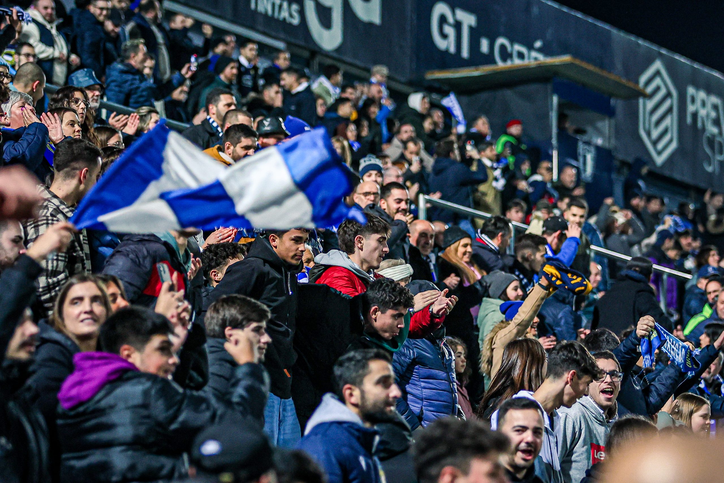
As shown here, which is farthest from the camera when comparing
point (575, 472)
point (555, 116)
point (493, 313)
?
point (555, 116)

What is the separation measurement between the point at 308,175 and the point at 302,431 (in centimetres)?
207

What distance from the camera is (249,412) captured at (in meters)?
4.02

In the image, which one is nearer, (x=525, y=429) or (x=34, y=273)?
(x=34, y=273)

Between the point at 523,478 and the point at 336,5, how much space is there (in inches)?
500

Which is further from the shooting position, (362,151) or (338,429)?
(362,151)

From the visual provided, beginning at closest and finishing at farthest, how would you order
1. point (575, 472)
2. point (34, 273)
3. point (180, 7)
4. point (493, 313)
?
1. point (34, 273)
2. point (575, 472)
3. point (493, 313)
4. point (180, 7)

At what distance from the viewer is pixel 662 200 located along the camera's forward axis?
17344 mm

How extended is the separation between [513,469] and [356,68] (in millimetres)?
13068

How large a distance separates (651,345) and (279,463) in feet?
15.9

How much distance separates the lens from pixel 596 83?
18.3 metres

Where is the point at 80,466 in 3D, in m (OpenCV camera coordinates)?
(-1.04, 0.83, 3.78)

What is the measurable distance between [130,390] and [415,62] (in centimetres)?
1497

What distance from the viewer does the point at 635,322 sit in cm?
897

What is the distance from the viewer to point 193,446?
3385 millimetres

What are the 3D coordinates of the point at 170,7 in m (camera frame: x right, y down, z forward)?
(-2.63, -3.21, 14.02)

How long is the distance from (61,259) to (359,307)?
1748 millimetres

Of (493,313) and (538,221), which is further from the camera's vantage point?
(538,221)

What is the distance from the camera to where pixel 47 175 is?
20.0ft

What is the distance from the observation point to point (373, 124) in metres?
13.3

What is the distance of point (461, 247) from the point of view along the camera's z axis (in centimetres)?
888

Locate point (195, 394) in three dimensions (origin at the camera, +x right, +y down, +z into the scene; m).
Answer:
(-0.64, 0.59, 3.95)

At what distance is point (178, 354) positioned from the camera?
461cm
